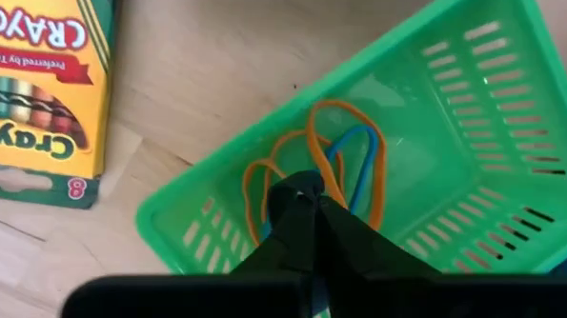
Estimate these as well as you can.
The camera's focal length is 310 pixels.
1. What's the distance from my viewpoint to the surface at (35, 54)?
12.5 cm
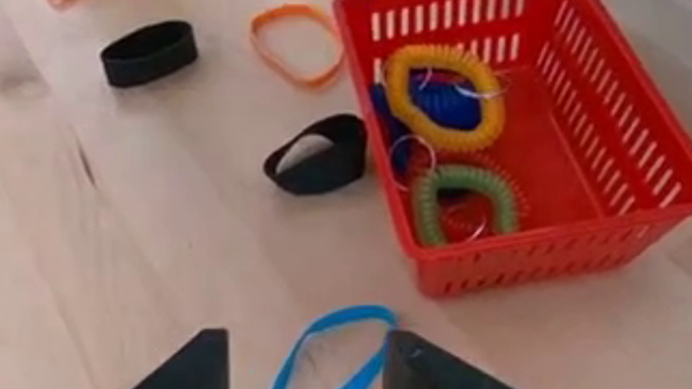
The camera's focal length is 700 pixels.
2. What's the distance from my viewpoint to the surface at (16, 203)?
33.9 cm
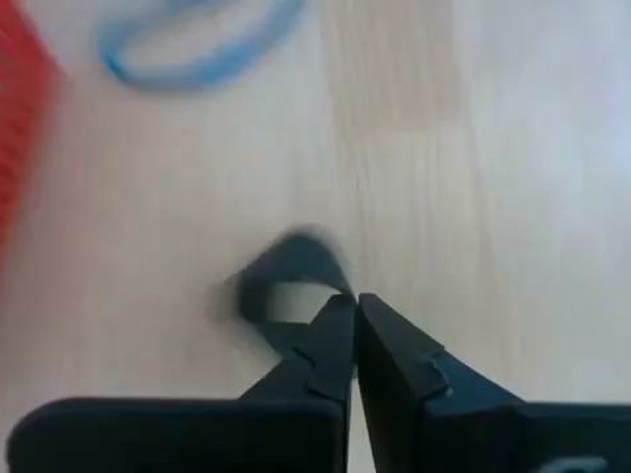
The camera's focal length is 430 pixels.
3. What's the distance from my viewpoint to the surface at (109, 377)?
13.6 cm
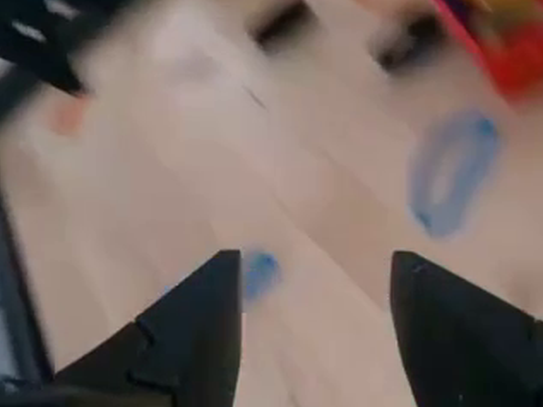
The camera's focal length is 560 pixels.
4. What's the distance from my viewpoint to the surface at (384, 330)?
28.6 cm
